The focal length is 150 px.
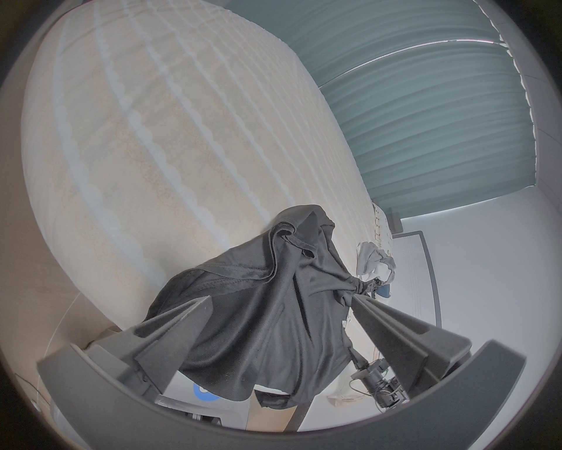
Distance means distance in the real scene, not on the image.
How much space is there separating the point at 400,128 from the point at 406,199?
78.8 cm

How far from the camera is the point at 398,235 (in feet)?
4.579

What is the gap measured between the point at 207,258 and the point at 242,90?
32.2 centimetres

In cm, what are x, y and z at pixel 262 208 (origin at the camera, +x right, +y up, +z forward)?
(-2.7, 2.5, 22.9)

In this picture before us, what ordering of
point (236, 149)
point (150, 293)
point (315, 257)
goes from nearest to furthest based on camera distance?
point (150, 293)
point (236, 149)
point (315, 257)

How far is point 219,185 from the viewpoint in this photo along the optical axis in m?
0.179

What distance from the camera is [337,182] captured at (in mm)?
558

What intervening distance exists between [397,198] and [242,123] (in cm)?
189.7

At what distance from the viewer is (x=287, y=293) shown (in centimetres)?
22.6

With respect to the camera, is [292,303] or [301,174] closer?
[292,303]

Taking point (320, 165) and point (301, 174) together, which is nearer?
point (301, 174)

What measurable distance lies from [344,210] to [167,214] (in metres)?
0.543

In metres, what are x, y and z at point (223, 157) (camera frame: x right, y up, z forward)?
(-0.077, 0.093, 0.190)

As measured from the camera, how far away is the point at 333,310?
0.335 m

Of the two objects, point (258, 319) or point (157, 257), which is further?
point (258, 319)

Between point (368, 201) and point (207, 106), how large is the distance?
1.342 m

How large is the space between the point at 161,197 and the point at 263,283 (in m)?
0.156

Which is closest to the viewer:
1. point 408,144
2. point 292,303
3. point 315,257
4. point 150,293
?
point 150,293

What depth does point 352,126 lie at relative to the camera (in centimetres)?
124.5

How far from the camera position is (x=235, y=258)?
17.3 centimetres

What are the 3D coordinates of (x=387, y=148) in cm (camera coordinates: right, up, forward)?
(106.3, 75.4, 121.9)

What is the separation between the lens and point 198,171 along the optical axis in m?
0.160

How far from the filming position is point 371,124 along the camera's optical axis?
3.764 feet
